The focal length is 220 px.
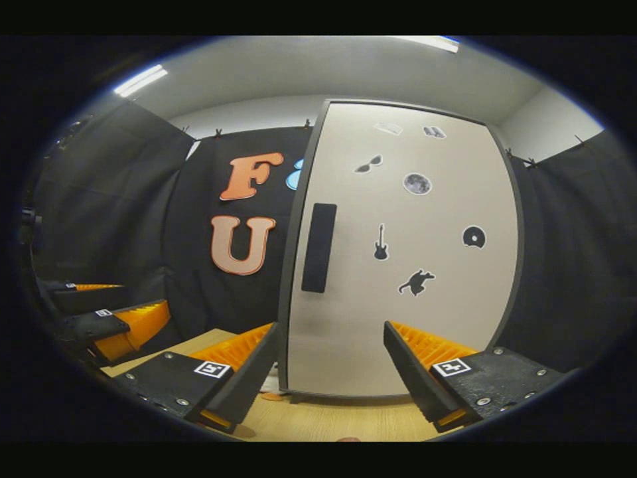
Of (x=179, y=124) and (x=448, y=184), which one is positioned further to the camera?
(x=179, y=124)

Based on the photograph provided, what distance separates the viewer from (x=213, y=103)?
1709 millimetres

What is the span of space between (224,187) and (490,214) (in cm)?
101.8

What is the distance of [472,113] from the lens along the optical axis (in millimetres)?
1456

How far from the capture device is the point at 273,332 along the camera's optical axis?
0.13 metres

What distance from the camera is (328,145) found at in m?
0.34

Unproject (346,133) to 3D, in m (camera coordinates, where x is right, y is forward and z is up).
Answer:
(0.049, 0.342, 0.222)

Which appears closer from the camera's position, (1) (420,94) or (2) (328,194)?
(2) (328,194)

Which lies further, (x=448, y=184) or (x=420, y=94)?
(x=420, y=94)

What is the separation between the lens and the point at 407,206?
291 millimetres

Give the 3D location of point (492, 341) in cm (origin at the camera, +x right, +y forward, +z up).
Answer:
(29.8, 22.9, -20.1)

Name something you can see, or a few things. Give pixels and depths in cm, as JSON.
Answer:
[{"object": "tall cabinet", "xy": [409, 252], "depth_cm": 27.8}, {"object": "dark vertical handle", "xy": [318, 248], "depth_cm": 28.9}]

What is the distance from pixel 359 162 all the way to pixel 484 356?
1.089 ft

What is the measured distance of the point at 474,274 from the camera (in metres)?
0.26

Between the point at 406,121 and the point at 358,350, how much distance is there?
0.48m

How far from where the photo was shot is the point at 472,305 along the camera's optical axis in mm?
249

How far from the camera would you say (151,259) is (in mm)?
836

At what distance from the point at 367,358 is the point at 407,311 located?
10.7 cm
